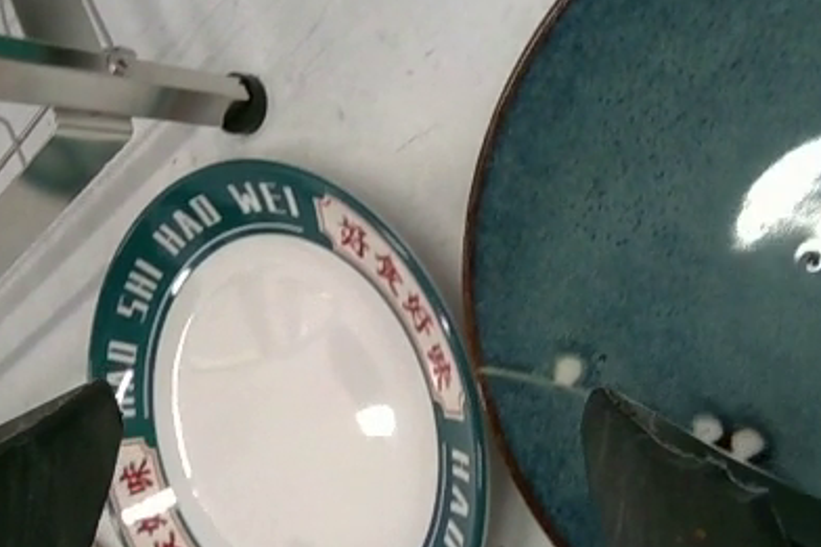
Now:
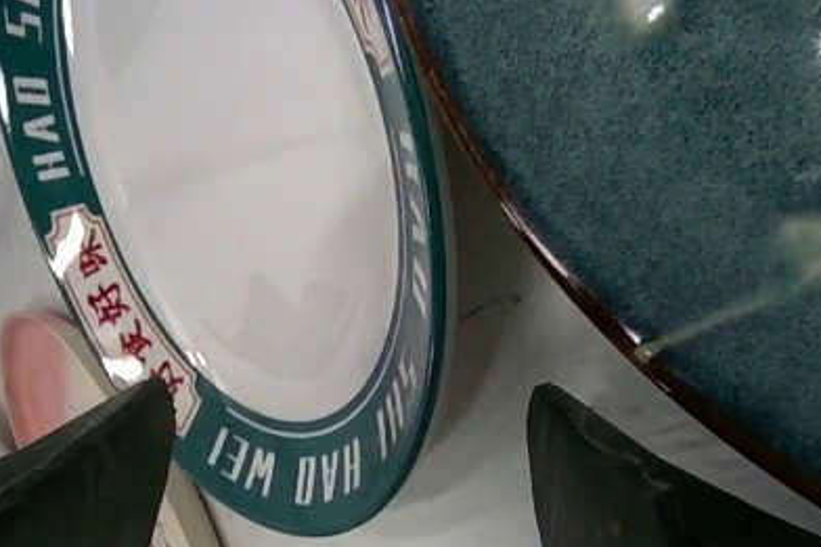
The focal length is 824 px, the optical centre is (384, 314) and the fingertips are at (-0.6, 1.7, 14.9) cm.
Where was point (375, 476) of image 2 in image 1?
out of view
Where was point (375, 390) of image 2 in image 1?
out of view
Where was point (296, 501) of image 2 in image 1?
out of view
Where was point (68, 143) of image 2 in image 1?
[140, 393]
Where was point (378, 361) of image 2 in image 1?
out of view
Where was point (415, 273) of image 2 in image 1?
[450, 530]
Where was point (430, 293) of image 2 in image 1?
out of view
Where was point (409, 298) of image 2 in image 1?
[439, 543]
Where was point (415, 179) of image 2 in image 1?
[468, 481]
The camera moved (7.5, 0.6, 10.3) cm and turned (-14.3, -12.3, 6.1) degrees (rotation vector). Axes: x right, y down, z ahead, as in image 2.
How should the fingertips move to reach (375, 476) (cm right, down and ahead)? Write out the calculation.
Match in image 1: out of view, so can't triangulate
Estimated depth ≈ 17.9 cm
Right of the camera = (x − centre x) × depth / focal length = (375 − 384) × 17.9 / 824 = -0.2 cm
Down from the camera = (y − centre y) × depth / focal length = (476 − 314) × 17.9 / 824 = 3.5 cm
From the fingertips = (right, down, depth) − fingertips = (-0.2, 3.5, 17.9) − (-0.6, 1.7, 14.9) = (0.4, 1.8, 3.0) cm
Between the fingers? no
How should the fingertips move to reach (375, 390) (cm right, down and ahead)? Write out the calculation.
Match in image 1: out of view, so can't triangulate
Estimated depth ≈ 18.6 cm
Right of the camera = (x − centre x) × depth / focal length = (375 − 384) × 18.6 / 824 = -0.2 cm
Down from the camera = (y − centre y) × depth / focal length = (390 − 314) × 18.6 / 824 = 1.7 cm
From the fingertips = (right, down, depth) − fingertips = (-0.2, 1.7, 18.6) − (-0.6, 1.7, 14.9) = (0.4, 0.0, 3.7) cm
Between the fingers? no
